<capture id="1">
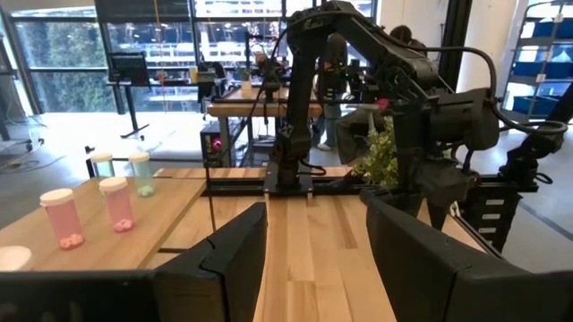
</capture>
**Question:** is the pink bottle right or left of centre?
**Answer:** left

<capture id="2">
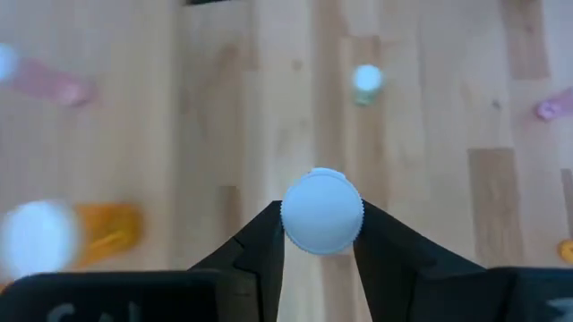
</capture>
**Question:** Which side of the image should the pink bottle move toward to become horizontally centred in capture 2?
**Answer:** right

